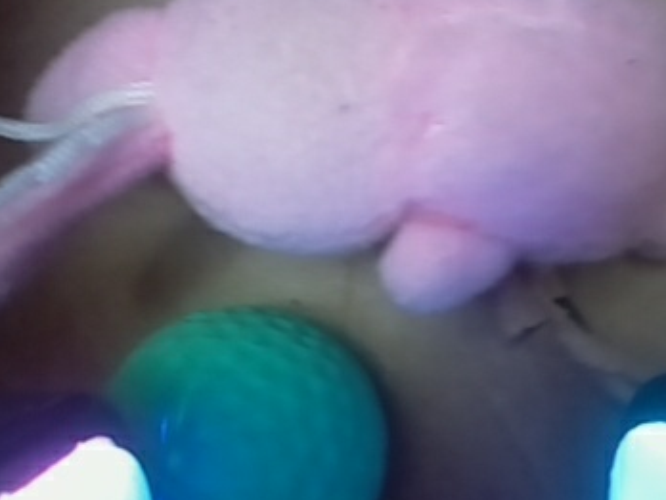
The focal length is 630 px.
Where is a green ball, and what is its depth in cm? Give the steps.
Location: (251, 410)
Endpoints: (150, 482), (383, 421)
Size in the image = √((383 − 150)² + (482 − 421)²) = 241 px
Actual size ≈ 3.1 cm
Distance from the camera = focal length × actual size / size in the image = 630 × 3.1 / 241 = 8.1 cm
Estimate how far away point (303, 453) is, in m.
0.075
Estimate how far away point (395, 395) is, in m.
0.101
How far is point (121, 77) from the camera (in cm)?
7.0
